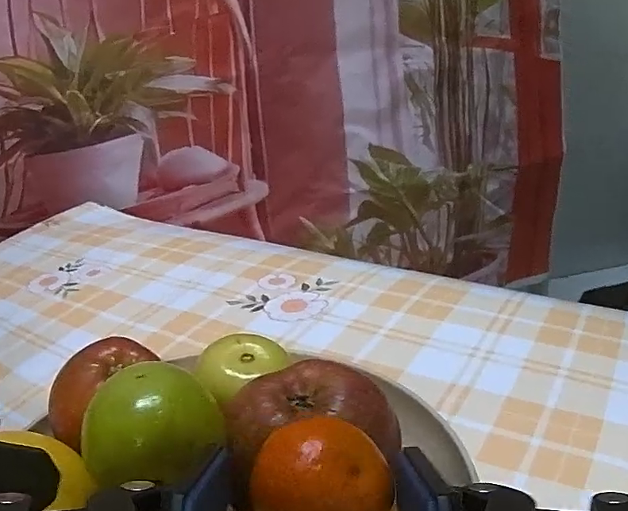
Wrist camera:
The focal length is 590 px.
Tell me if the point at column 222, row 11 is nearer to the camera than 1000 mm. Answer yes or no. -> yes
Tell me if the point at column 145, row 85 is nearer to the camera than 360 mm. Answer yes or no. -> no
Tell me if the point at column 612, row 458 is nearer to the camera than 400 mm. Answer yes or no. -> yes
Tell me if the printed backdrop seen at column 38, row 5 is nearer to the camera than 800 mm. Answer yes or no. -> yes
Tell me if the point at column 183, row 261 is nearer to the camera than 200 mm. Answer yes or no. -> no
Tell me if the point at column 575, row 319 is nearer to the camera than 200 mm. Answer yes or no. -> no
